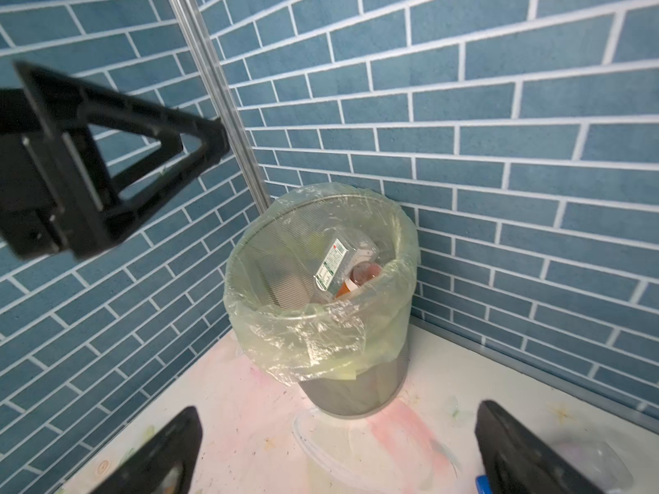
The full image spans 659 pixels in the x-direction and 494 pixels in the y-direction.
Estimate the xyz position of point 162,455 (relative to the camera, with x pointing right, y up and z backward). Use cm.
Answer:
(-4.4, -5.1, -7.2)

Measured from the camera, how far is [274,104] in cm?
56.0

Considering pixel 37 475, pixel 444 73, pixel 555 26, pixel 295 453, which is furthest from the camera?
pixel 37 475

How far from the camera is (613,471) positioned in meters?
0.303

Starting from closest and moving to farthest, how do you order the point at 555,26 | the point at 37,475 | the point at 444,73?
the point at 555,26 → the point at 444,73 → the point at 37,475

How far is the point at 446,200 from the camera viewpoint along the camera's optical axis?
42.3 centimetres

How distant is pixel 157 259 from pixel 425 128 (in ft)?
1.903

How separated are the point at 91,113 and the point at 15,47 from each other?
0.516 m

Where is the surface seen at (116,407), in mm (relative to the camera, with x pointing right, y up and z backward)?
(-465, -329, -604)

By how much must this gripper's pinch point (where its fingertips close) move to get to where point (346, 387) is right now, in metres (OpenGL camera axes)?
(0.024, -0.141, -0.312)

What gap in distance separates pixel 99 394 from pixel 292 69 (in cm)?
71.0

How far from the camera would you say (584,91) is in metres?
0.266

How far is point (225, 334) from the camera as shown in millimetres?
781

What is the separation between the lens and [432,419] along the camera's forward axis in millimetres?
443

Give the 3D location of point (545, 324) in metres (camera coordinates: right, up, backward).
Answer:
(0.339, -0.113, -0.423)

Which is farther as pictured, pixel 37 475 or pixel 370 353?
pixel 37 475

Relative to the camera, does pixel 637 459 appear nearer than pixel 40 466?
Yes

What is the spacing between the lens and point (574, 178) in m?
0.305

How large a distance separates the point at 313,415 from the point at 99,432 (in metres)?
0.481

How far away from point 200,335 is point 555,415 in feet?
2.451

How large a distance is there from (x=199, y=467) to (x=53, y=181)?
546 millimetres

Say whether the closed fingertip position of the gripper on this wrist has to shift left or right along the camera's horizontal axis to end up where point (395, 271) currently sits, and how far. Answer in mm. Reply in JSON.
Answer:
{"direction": "right", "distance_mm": 71}

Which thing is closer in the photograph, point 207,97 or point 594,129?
point 594,129

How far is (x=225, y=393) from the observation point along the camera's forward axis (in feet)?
1.893

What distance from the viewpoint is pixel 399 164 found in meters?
0.444

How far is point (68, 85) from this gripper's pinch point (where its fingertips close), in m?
0.149

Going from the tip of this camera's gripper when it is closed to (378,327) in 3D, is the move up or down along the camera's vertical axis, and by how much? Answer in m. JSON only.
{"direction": "down", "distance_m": 0.023}
